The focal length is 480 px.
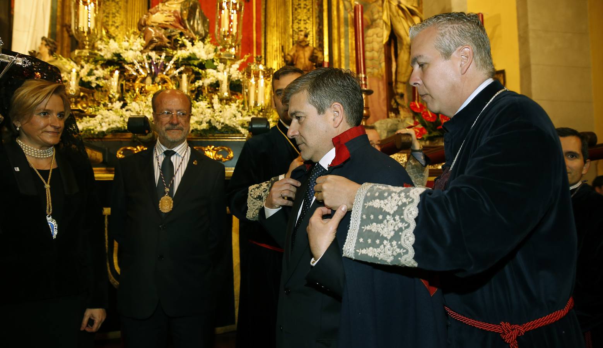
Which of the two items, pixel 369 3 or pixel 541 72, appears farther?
pixel 369 3

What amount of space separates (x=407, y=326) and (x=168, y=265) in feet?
5.43

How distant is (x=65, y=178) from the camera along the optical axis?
248cm

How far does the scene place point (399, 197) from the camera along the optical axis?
1.27 metres

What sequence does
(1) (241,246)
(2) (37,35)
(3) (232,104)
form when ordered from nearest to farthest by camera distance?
1. (1) (241,246)
2. (3) (232,104)
3. (2) (37,35)

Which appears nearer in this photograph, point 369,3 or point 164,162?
point 164,162

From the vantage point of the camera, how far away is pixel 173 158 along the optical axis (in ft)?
9.98

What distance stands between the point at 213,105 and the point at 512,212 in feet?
12.0

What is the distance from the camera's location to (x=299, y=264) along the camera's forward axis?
1.65m

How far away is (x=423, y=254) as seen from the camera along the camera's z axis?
1.21 metres

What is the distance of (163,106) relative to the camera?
308 cm

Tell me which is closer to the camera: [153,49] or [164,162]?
[164,162]

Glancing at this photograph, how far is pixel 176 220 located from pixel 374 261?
5.72ft

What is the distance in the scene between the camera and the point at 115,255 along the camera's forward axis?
12.0 feet

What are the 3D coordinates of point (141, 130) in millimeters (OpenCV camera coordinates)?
(-1136, -309, 3408)

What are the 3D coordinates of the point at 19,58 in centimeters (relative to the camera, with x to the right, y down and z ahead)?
(-124, -51, 212)

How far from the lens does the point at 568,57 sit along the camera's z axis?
19.8 ft

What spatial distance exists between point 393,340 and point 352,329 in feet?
0.42

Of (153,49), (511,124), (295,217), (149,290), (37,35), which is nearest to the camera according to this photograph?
(511,124)

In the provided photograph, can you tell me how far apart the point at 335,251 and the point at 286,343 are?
428 mm

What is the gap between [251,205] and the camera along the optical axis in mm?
2475

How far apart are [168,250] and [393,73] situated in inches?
246

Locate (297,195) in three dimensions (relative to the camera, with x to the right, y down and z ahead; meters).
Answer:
(-0.02, 0.09, 1.92)
